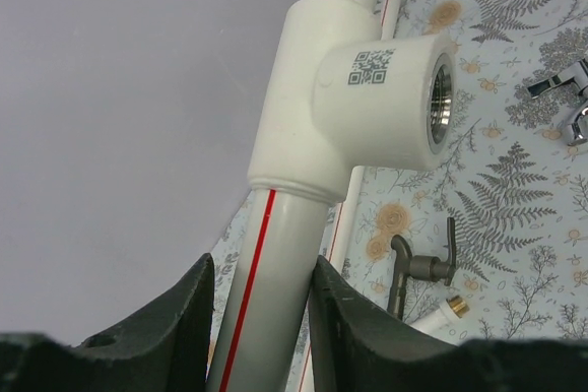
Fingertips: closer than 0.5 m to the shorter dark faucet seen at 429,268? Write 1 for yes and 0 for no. 1
